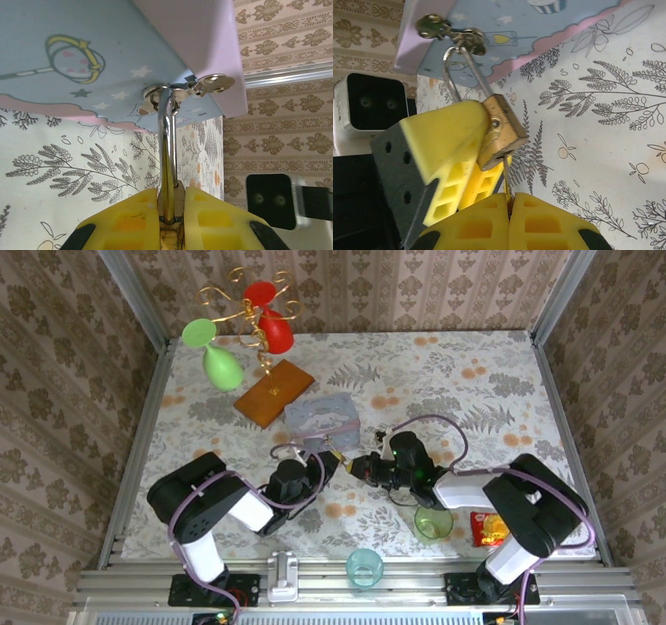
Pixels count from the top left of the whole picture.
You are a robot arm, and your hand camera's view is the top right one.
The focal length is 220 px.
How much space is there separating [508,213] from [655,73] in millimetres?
92

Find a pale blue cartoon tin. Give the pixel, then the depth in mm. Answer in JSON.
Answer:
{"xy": [538, 17], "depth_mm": 108}

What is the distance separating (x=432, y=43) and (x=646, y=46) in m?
0.12

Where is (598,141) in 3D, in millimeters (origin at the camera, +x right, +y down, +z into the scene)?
(58, 10, 128)

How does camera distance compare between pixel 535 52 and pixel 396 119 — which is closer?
pixel 535 52

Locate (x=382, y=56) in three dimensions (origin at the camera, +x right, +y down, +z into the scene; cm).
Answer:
(-31.4, -18.4, 59.8)

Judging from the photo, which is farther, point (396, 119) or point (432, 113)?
point (396, 119)

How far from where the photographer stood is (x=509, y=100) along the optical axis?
0.21m

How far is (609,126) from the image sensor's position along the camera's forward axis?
0.12 meters

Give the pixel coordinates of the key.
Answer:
(507, 177)

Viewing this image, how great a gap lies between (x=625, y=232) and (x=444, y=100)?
1.056ft

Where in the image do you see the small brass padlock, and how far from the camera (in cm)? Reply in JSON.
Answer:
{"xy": [501, 132], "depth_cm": 10.0}

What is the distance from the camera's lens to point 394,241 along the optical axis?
11.5cm

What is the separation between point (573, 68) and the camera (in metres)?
0.14

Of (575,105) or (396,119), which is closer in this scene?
(575,105)

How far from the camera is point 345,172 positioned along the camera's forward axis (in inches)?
4.82

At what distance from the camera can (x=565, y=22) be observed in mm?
112

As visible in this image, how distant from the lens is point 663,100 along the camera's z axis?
0.10 metres

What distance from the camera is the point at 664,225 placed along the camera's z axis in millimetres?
99

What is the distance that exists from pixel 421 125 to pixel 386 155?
2.8 centimetres
